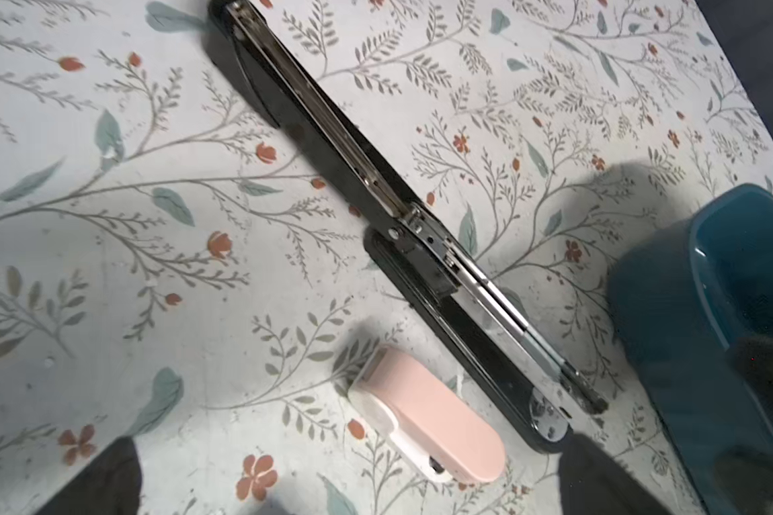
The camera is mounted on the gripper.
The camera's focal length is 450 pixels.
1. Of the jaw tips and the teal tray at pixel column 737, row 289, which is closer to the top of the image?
the teal tray at pixel column 737, row 289
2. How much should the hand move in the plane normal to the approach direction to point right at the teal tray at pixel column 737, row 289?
31.2 centimeters right, 13.1 centimeters down
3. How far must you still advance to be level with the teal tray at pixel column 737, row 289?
22.7 centimeters
